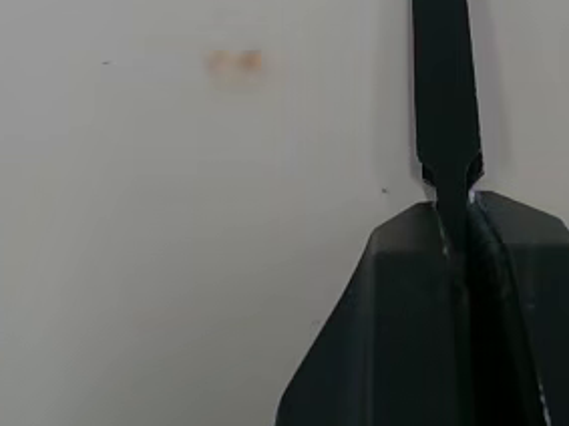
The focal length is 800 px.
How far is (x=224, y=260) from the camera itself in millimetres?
107

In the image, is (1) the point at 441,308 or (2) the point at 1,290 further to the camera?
(2) the point at 1,290

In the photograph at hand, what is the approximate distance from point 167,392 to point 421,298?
0.133 feet

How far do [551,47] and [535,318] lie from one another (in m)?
0.07

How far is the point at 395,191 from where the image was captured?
0.356 feet

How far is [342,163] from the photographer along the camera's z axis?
11.3 cm

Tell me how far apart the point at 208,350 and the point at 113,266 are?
0.062 ft

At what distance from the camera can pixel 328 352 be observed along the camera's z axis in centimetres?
6.8

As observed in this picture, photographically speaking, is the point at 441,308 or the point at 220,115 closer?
the point at 441,308

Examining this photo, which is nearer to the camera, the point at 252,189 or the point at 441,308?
the point at 441,308

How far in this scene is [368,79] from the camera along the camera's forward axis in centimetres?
12.1

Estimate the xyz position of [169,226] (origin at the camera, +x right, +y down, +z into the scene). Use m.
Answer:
(-0.015, 0.002, 0.111)

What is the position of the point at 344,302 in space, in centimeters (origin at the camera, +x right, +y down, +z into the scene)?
(0.6, 0.8, 7.3)

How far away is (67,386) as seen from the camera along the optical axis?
3.94 inches

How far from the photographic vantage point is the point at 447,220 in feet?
0.32

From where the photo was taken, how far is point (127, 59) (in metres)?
0.13

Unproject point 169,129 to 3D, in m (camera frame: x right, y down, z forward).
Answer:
(-0.017, -0.013, 0.122)

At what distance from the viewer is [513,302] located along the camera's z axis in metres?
0.07

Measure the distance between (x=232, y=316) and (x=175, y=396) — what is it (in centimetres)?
1.2

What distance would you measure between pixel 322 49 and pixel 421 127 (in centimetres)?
2.6

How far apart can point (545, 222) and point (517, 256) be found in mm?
11
